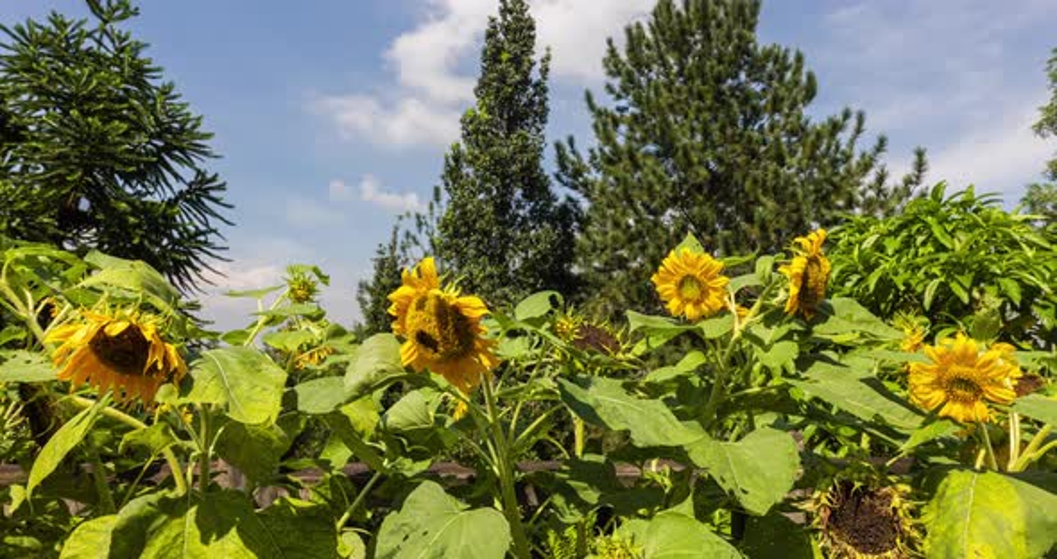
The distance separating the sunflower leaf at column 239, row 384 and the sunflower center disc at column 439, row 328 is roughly 0.29 m.
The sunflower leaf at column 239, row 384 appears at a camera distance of 1.40 m.
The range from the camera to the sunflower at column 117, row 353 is 1.40 m.
